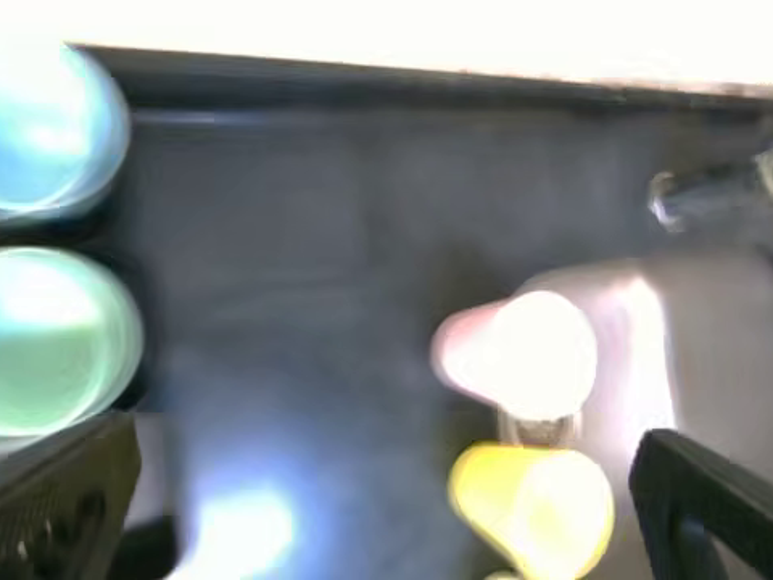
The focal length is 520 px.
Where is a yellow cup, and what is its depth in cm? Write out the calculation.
Location: (532, 493)
Opposite edges: (455, 506), (612, 520)
Size in the image = √((612 − 455)² + (520 − 506)²) = 158 px
Physical size ≈ 10.2 cm
Depth = focal length × physical size / size in the image = 520 × 10.2 / 158 = 33.6 cm
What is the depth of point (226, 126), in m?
0.32
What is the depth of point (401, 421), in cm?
36.7
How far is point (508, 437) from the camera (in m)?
0.41
